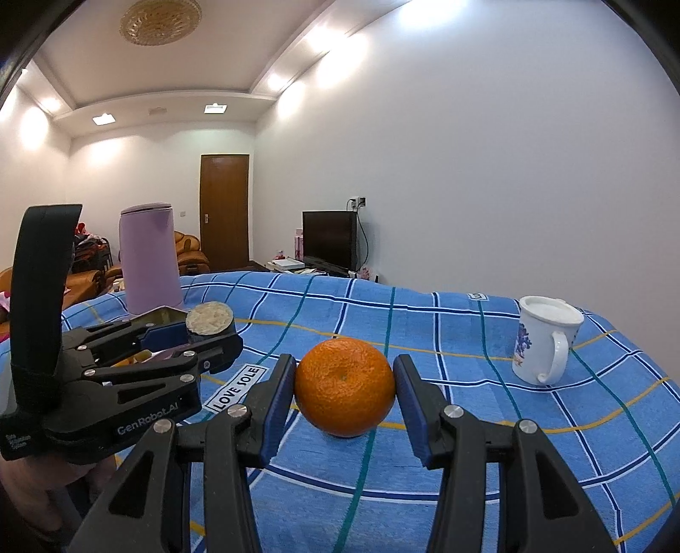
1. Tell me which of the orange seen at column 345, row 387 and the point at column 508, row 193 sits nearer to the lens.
That would be the orange seen at column 345, row 387.
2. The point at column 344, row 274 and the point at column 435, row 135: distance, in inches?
Around 46.0in.
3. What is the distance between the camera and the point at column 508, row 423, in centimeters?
Estimated at 18.8cm.
